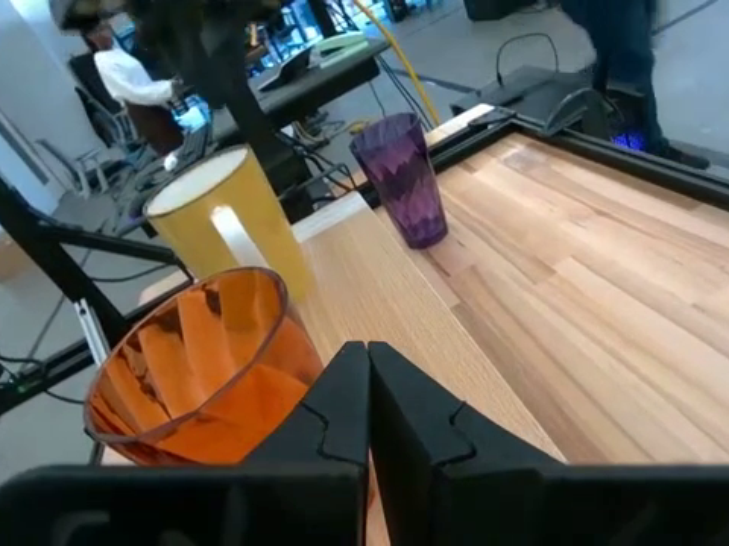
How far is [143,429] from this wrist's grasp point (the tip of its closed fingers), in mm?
127

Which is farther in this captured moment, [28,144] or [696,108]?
[28,144]

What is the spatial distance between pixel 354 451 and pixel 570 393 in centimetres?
39.1

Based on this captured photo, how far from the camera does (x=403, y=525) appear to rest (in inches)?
3.02

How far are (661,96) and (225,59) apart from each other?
9.004 feet

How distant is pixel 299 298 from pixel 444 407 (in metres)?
0.330

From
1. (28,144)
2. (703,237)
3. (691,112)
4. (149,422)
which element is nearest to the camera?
(149,422)

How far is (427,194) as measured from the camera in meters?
0.626

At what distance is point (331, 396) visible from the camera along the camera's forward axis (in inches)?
3.01

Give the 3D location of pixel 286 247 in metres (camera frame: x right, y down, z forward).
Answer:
(-0.061, -0.019, 0.375)

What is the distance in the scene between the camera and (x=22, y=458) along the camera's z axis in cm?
225.9

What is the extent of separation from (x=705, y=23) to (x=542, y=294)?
3.364m

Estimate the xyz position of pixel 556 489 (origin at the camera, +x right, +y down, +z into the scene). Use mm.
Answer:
(15, 16, 38)

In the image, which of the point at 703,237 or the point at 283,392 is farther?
the point at 703,237

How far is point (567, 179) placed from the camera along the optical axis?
65.3 cm

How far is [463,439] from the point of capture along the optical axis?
65mm

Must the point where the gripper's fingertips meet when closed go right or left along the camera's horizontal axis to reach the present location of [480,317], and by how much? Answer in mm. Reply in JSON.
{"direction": "right", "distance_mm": 116}

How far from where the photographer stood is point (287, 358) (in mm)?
170

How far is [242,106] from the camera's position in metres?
0.671

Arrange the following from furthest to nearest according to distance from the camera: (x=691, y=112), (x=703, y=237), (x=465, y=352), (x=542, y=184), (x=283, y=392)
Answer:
(x=691, y=112) > (x=542, y=184) > (x=703, y=237) > (x=465, y=352) > (x=283, y=392)

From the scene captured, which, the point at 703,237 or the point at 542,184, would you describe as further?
the point at 542,184

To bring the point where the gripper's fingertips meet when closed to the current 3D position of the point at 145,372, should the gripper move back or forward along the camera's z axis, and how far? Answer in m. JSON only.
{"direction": "forward", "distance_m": 0.094}

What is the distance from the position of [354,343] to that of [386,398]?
2.5 cm

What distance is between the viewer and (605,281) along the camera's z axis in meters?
0.490

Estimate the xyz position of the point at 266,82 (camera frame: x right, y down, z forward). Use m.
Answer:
(-0.245, -0.473, 1.207)

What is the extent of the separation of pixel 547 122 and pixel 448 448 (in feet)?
2.499

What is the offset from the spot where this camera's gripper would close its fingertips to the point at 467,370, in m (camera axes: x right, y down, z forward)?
(0.052, 0.033, 0.157)
